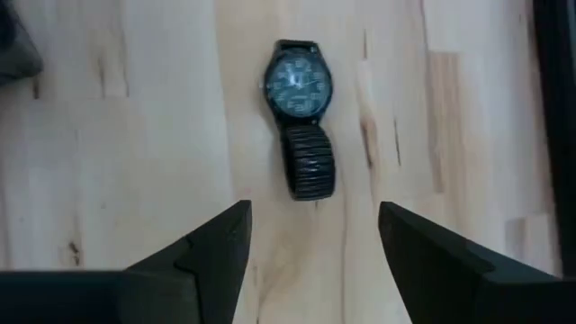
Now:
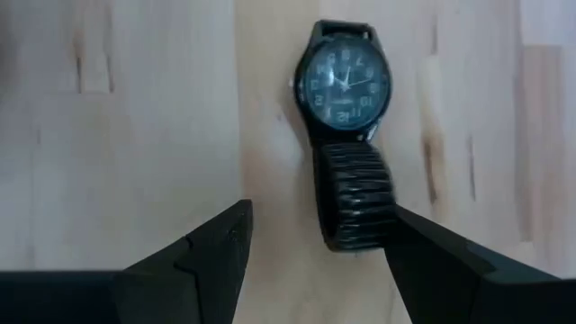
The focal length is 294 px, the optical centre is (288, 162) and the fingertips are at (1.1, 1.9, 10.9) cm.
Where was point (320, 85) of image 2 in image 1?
[282, 85]
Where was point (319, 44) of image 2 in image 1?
[279, 57]
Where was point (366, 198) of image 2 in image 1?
[318, 160]
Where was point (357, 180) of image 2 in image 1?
[312, 149]
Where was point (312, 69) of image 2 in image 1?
[275, 75]
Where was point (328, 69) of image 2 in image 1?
[287, 74]
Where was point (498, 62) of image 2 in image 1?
[412, 64]
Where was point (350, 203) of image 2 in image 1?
[307, 164]
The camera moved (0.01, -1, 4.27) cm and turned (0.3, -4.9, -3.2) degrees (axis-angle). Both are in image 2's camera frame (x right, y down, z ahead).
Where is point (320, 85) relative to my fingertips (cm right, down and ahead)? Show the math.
Match in image 1: (282, 85)
Lens distortion: small
Without the rotation = (282, 85) rotated by (-0.3, 4.9, 3.2) degrees = (311, 87)
Disparity in x = 311 − 320 = -9 px, too small to triangulate
Depth ≈ 10.2 cm
Right of the camera = (x − centre x) × depth / focal length = (320 − 288) × 10.2 / 294 = 1.1 cm
Down from the camera = (y − centre y) × depth / focal length = (85 − 162) × 10.2 / 294 = -2.7 cm
Offset = (right, down, depth) − fingertips = (1.1, -2.7, 10.2) − (1.1, 1.9, 10.9) = (0.0, -4.6, -0.7) cm
Would the fingertips close on that exact spot? no
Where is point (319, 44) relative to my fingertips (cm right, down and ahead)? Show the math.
Match in image 1: (279, 57)
Lens distortion: small
Without the rotation = (279, 57) rotated by (-0.3, 4.9, 3.2) degrees = (310, 59)
Disparity in y = 59 − 44 = 15 px
Pixels from centre = 59 − 162 = -103 px
Depth = (focal length × move down − pixels from centre × move ahead) / disparity = (294 × (-1) − (-103) × 4.27) / 15 = (-294 − (-439.81)) / 15 = 145.81 / 15 = 9.7 cm
Right of the camera = (x − centre x) × depth / focal length = (319 − 288) × 9.7 / 294 = 1.0 cm
Down from the camera = (y − centre y) × depth / focal length = (44 − 162) × 9.7 / 294 = -3.9 cm
Offset = (right, down, depth) − fingertips = (1.0, -3.9, 9.7) − (1.1, 1.9, 10.9) = (-0.1, -5.8, -1.2) cm
Would the fingertips close on that exact spot? no
